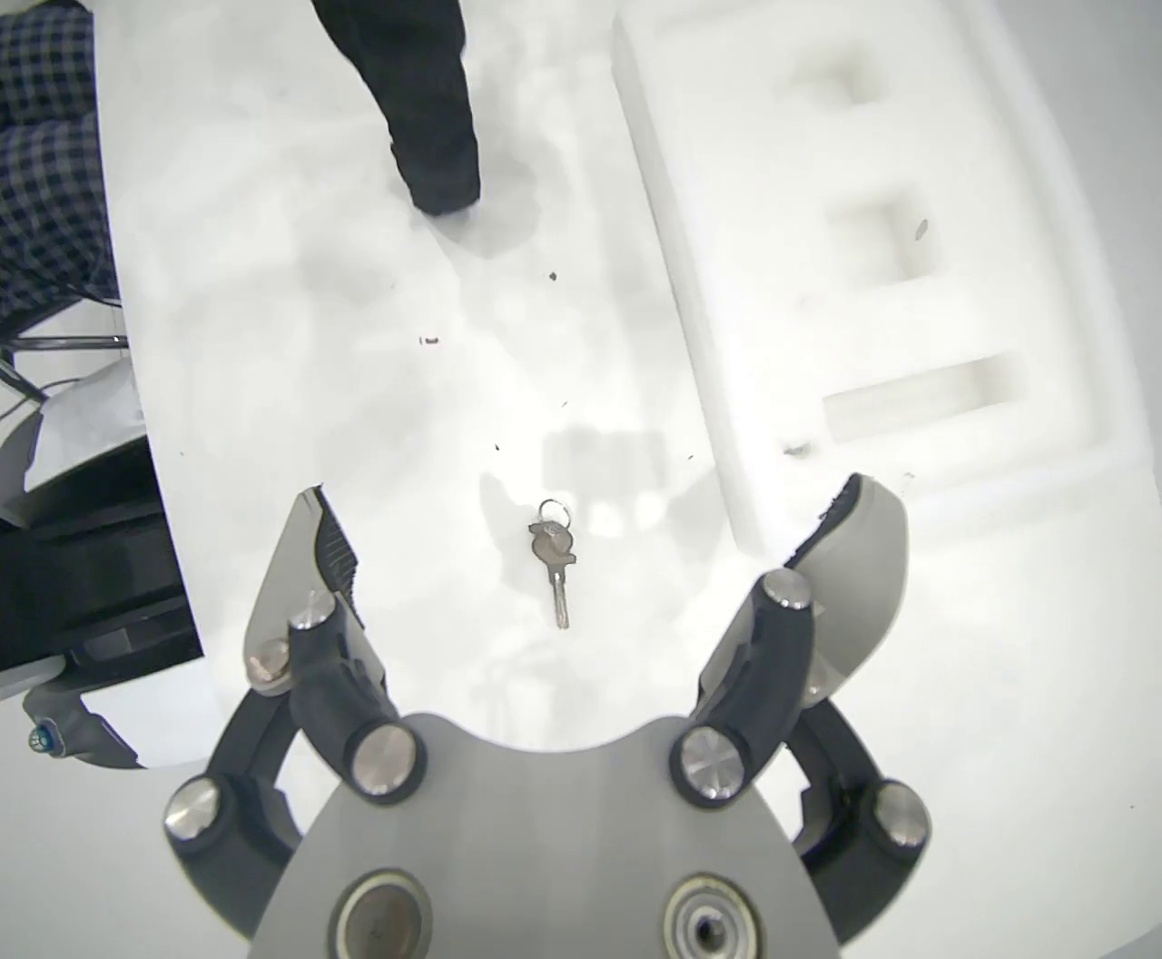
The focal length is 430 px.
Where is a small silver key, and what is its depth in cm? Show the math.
Position in the image: (555, 559)
Edges: (546, 500), (563, 628)
Size in pixels = √((563 - 546)² + (628 - 500)²) = 129 px
True size ≈ 7.7 cm
Distance = focal length × true size / size in pixels = 430 × 7.7 / 129 = 25.7 cm
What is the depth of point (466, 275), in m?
0.26
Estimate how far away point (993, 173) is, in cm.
20.1
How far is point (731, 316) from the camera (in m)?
0.21
